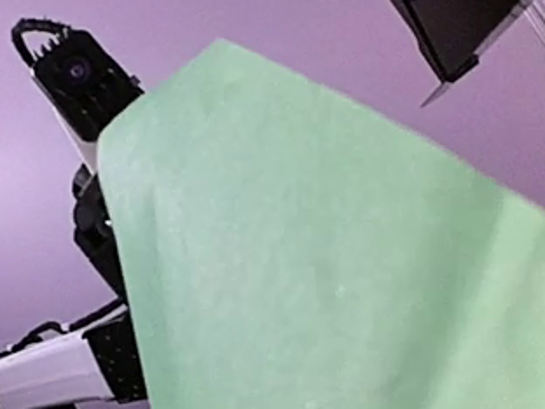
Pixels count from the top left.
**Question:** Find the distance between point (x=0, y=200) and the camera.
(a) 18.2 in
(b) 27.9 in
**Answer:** b

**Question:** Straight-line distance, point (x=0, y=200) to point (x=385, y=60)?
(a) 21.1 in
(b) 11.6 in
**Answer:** a

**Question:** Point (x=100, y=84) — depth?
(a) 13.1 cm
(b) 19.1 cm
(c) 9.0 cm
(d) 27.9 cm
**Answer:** d

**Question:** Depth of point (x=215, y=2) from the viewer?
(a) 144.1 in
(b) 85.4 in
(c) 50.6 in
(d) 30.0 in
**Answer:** d

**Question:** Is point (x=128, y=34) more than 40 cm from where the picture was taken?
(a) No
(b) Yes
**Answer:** b

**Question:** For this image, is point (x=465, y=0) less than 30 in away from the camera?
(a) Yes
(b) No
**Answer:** a

